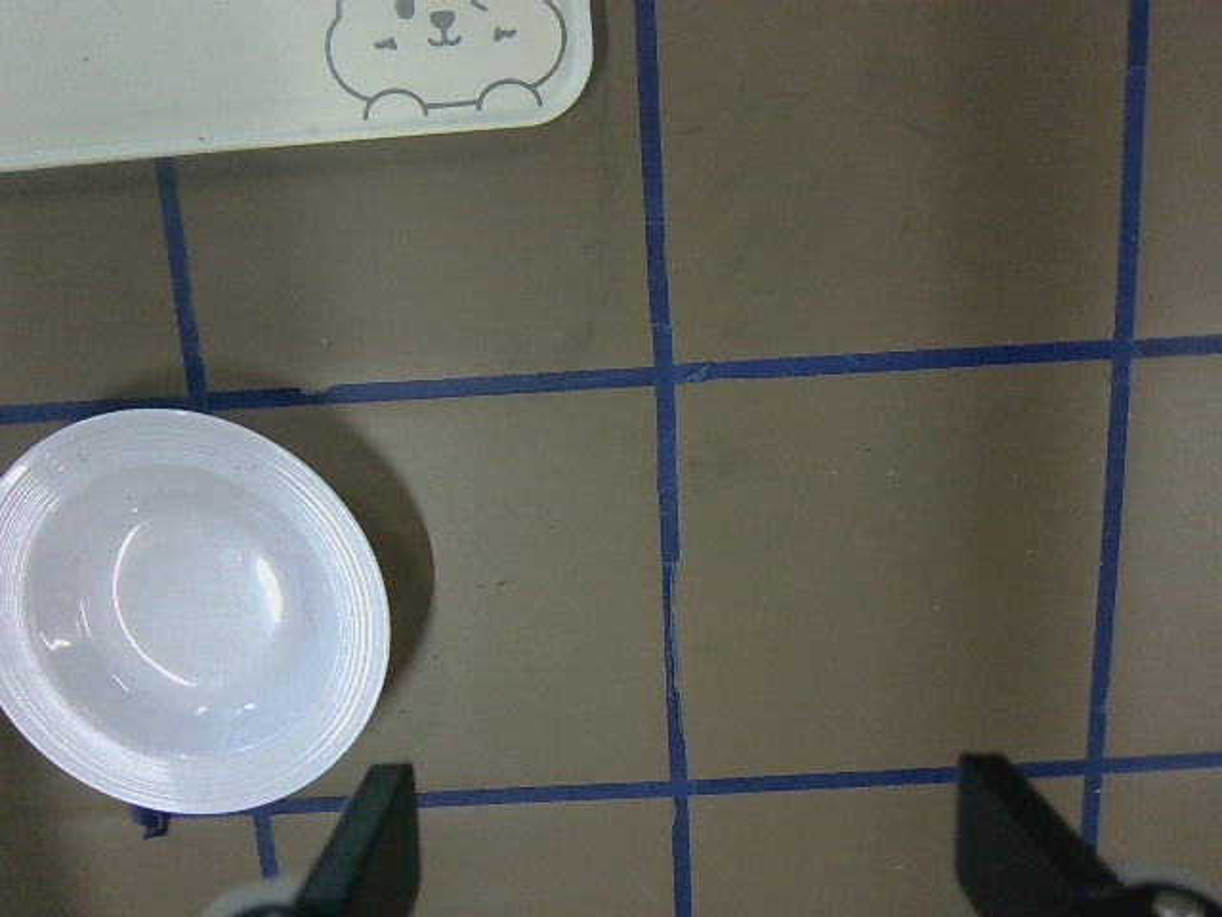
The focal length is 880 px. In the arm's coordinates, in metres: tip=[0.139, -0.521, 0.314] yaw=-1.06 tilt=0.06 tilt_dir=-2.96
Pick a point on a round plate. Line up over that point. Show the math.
Round plate: at (197, 619)
Spot straight below the gripper: (650, 480)
Error right in the picture ~ -0.247 m
Error up in the picture ~ -0.073 m
Picture right, in the arm's axes = (cos(yaw), sin(yaw)) = (cos(-1.06), sin(-1.06)) = (0.489, -0.872)
Picture up, in the arm's axes = (-sin(yaw), cos(yaw)) = (0.872, 0.489)
Move = error right * picture right + error up * picture up = -0.247 * (0.489, -0.872) + (-0.073) * (0.872, 0.489) = (-0.184, 0.180) m
Goal = tip + move = (0.139, -0.521) + (-0.184, 0.180) = (-0.045, -0.341) m
Length of the move = sqrt((-0.184)**2 + 0.180**2) = 0.257 m
Already lined up (within 0.02 m)? 0.257 >= 0.02, so no
